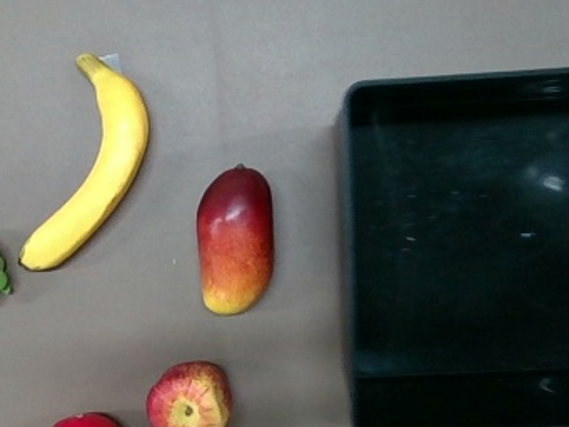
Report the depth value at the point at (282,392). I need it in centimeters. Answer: 57.4 centimeters
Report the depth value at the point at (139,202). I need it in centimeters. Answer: 56.1 centimeters
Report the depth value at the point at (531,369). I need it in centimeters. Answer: 58.2 centimeters
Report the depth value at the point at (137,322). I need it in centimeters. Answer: 56.5 centimeters
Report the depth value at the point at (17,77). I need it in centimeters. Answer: 55.1 centimeters
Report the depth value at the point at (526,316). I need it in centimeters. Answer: 58.1 centimeters
